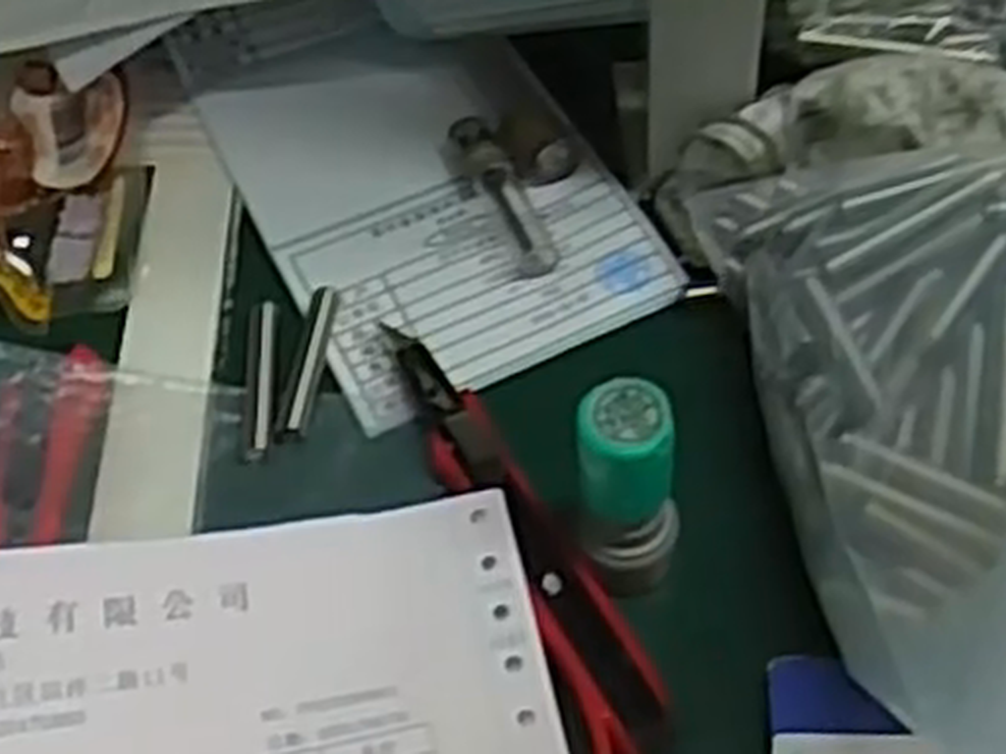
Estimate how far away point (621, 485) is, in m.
0.309
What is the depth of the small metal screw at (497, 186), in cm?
40.9
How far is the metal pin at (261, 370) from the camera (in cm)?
37.7
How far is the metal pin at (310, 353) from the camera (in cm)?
38.1
